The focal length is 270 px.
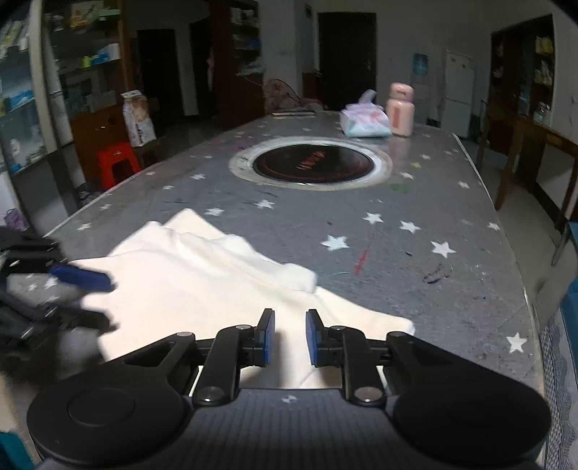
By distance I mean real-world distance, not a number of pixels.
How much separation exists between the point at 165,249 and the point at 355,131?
547mm

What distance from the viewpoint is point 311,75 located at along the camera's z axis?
12.308 feet

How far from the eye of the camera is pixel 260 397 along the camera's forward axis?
56 mm

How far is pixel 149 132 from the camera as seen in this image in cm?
189.9

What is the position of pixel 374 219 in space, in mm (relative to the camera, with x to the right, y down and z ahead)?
(106, -38, 318)

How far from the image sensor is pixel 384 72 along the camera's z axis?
365.4 cm

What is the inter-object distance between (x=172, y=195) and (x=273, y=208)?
18.1cm

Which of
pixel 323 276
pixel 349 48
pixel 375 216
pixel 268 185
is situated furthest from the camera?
pixel 349 48

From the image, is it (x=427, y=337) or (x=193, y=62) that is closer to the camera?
(x=427, y=337)

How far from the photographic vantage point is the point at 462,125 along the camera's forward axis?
324.1cm

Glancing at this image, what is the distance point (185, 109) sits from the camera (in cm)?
421.5

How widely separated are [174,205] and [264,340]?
33.3cm

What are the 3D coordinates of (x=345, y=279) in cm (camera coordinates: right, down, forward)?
(5.1, 2.6, 24.0)

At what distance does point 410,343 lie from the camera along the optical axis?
78mm

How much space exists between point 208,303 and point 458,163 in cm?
59.1

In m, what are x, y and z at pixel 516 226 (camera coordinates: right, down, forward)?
(1.711, -0.176, 1.469)

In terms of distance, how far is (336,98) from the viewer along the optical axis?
13.788 ft

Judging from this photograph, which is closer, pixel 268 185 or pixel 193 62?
pixel 268 185

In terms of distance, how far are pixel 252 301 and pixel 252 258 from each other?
5.2 centimetres

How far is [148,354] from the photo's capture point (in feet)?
0.223

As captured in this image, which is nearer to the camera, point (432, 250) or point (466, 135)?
point (432, 250)

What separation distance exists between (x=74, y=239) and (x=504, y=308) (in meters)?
0.560

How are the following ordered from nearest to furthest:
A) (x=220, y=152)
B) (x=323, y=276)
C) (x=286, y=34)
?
(x=323, y=276) < (x=220, y=152) < (x=286, y=34)
